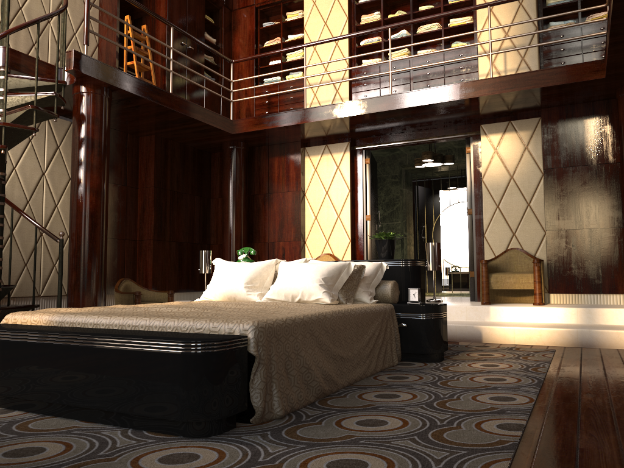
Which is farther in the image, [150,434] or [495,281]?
[495,281]

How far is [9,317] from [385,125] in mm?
4326

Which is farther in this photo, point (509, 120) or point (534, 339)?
point (509, 120)

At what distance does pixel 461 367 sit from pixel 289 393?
1430 millimetres

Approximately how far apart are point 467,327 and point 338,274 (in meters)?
1.75

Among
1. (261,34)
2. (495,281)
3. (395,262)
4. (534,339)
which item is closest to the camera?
(395,262)

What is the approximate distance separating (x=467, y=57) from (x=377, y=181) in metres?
2.35

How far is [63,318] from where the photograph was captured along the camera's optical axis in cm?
243

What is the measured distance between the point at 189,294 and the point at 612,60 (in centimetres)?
505

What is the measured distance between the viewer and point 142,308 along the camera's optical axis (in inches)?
103

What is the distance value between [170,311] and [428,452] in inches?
54.7

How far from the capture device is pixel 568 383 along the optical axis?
2.71 meters

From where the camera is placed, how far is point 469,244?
19.2 ft

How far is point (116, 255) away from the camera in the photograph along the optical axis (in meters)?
5.97

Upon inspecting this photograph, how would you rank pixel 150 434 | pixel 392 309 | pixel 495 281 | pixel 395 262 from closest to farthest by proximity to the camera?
pixel 150 434, pixel 392 309, pixel 395 262, pixel 495 281

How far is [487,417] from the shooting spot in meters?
2.04

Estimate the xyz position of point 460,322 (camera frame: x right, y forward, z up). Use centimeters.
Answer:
(132, 480, -78)

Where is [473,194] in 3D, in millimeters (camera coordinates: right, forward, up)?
(1750, 5846, 425)

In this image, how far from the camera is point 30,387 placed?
2.13m

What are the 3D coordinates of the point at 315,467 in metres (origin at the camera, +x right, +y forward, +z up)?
(0.01, 1.51, -0.65)

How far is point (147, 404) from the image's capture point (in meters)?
1.85

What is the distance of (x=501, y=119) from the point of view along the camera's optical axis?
5.66m
